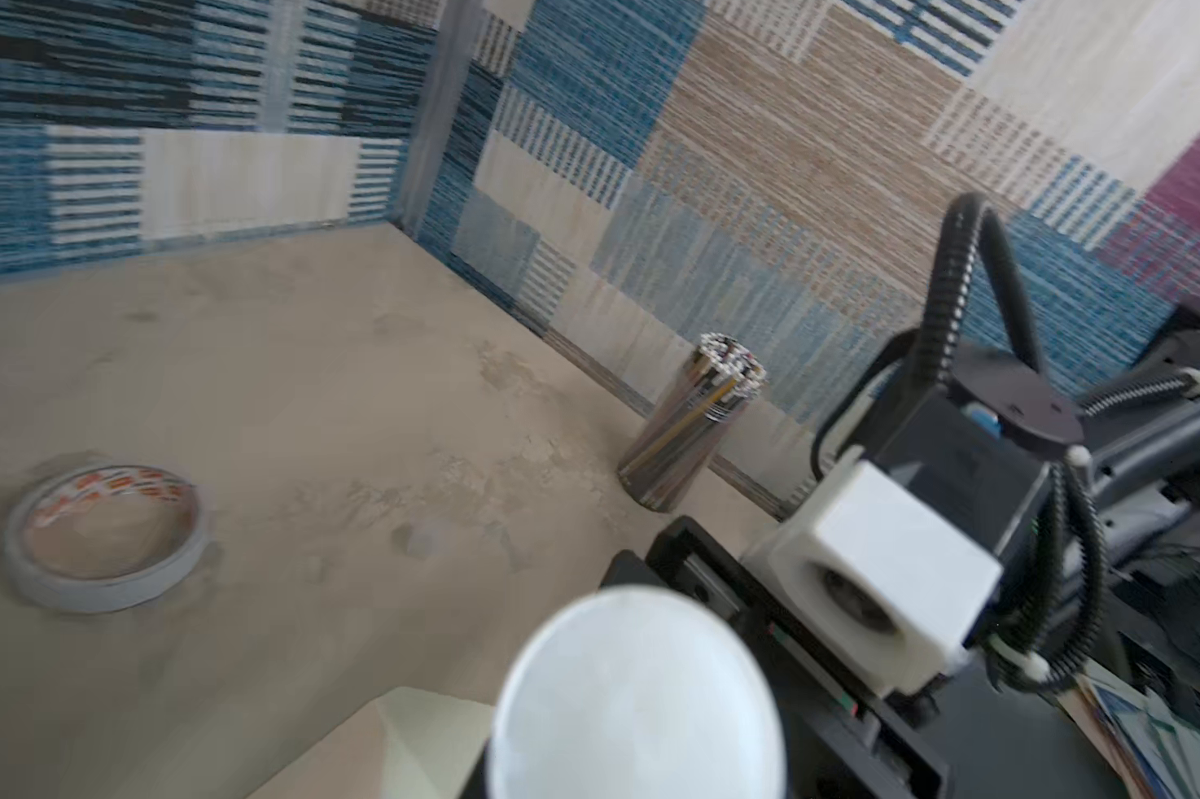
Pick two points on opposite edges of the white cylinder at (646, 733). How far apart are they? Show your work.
Real size: about 3.2 cm
Edges: (492, 733), (781, 733)
Size in the image = 781 - 492 = 289 px
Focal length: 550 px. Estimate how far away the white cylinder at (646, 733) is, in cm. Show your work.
Depth = focal length * real size / size in the image = 550 * 3.2 / 289 = 6.1 cm
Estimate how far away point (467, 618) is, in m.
0.423
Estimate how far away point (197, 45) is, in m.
0.506
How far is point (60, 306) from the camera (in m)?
0.449
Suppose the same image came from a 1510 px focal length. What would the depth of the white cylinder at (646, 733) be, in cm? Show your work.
Depth = focal length * real size / size in the image = 1510 * 3.2 / 289 = 16.7 cm
